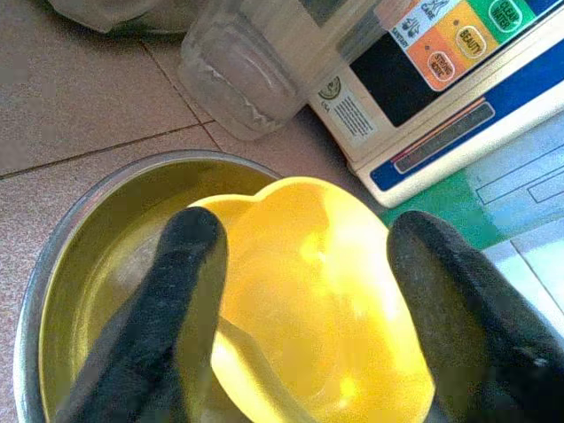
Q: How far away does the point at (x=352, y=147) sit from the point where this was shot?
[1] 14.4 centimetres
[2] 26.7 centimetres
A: [2] 26.7 centimetres
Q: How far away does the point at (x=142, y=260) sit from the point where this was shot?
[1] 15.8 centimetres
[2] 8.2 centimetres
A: [1] 15.8 centimetres
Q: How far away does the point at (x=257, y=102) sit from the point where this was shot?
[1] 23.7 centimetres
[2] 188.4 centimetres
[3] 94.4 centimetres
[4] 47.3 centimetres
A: [1] 23.7 centimetres
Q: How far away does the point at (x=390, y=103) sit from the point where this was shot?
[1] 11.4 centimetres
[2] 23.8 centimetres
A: [2] 23.8 centimetres
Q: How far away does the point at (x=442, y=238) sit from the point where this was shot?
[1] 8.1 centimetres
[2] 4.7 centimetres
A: [1] 8.1 centimetres
